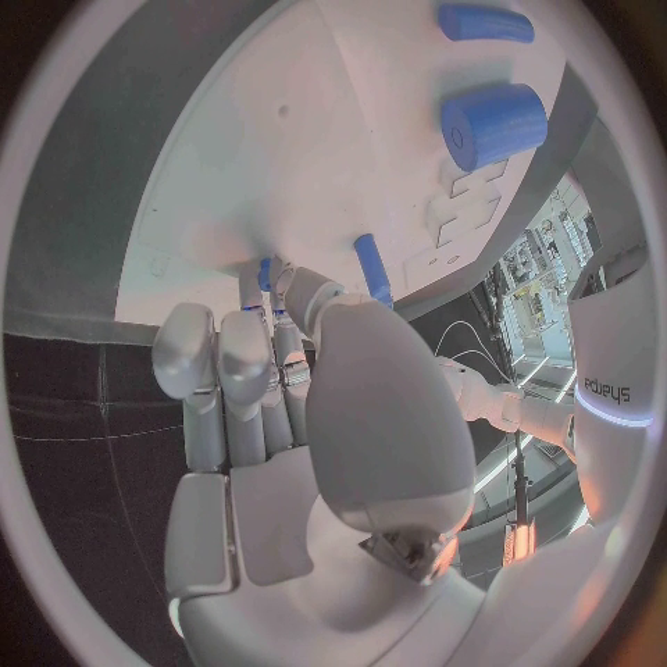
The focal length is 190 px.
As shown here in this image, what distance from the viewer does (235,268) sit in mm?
125

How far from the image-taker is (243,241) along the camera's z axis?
107mm

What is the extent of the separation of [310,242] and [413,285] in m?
0.24

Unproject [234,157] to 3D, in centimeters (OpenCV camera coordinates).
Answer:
(-4.0, -6.1, 6.2)

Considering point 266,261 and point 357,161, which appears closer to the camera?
point 357,161

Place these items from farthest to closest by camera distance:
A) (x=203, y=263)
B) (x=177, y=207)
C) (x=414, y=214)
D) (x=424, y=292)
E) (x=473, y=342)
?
(x=473, y=342), (x=424, y=292), (x=414, y=214), (x=203, y=263), (x=177, y=207)

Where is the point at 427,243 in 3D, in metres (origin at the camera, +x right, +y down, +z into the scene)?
(0.112, -0.079, 0.182)

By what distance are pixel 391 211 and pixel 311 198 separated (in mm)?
67

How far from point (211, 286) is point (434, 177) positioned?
0.619 ft

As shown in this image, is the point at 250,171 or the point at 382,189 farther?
the point at 382,189

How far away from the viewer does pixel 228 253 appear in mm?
110

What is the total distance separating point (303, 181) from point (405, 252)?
142 mm

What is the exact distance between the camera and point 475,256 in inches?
10.92

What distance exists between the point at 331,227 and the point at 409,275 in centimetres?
17.3

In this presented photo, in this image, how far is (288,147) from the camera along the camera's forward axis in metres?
0.07

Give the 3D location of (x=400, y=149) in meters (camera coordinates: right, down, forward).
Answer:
(0.042, -0.083, 0.082)

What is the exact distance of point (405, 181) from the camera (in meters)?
0.10

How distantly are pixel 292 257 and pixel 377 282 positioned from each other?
0.219 feet

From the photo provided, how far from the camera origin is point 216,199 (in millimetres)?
75

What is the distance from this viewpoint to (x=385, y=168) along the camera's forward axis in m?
0.09

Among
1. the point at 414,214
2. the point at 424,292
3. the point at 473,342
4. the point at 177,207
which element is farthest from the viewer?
the point at 473,342

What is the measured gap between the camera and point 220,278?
5.37 inches
